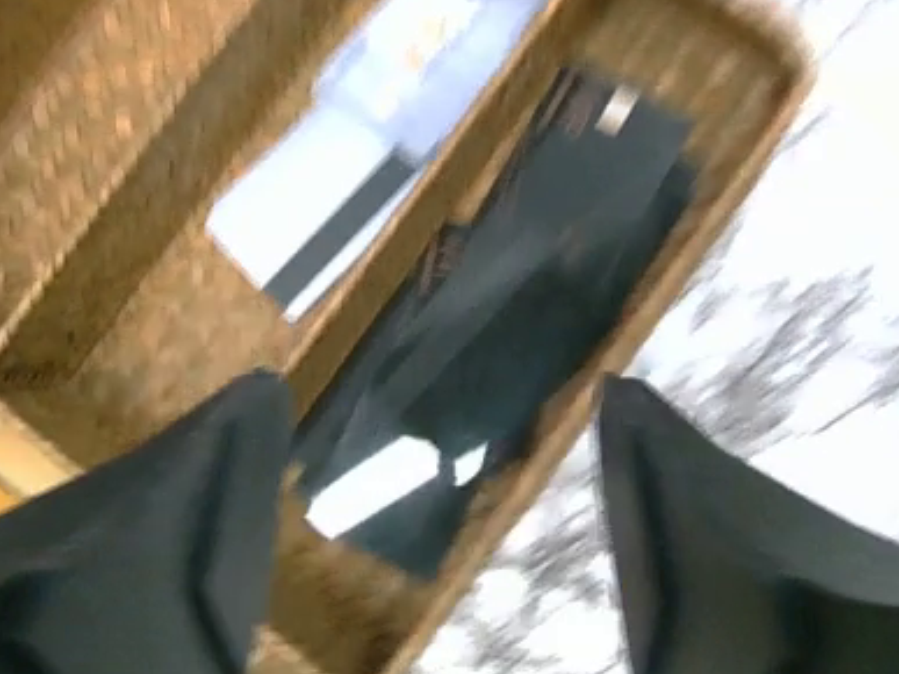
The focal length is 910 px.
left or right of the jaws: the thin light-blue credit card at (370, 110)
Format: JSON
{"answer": "left"}
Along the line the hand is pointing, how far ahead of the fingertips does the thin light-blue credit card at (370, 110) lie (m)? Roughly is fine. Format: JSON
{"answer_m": 0.19}
